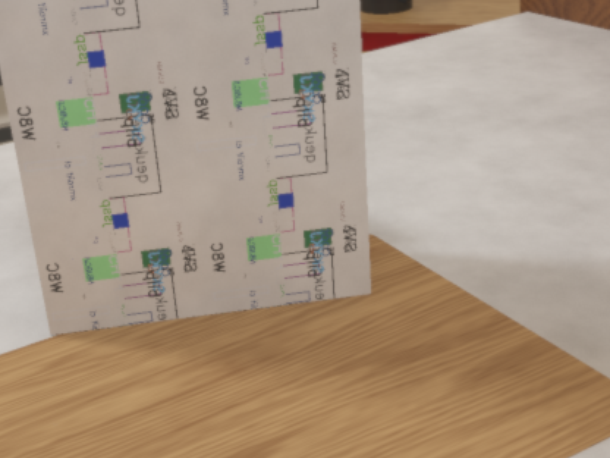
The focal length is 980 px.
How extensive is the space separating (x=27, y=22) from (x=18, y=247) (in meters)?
0.210

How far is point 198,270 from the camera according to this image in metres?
0.515

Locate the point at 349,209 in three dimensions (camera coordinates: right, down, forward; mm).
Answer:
(23, -10, 514)

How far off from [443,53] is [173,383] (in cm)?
56.1

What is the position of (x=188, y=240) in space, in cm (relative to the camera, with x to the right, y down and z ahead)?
(-6.0, 0.6, 50.7)

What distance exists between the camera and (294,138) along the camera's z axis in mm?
492

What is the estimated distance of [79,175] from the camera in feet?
1.581

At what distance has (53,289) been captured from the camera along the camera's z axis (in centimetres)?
50.6

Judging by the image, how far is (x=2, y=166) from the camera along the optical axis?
0.746 metres

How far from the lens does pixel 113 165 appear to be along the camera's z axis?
482mm

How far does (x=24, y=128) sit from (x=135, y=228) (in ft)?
0.249

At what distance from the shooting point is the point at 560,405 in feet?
1.453

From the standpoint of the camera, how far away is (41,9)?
444 millimetres

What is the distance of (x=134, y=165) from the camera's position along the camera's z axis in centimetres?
48.4

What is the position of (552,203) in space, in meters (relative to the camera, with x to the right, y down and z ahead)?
(0.156, -0.016, 0.629)
